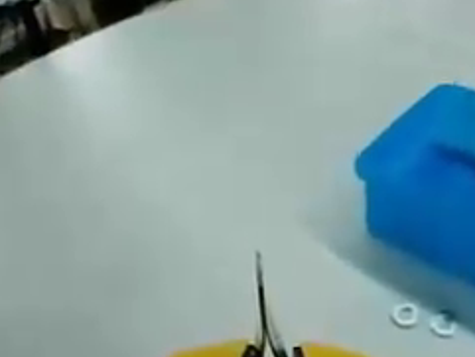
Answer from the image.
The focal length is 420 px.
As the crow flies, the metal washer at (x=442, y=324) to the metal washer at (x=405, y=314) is 2.1 cm.
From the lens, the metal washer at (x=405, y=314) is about 19.6 cm away.
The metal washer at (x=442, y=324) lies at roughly 18.7 cm from the camera.
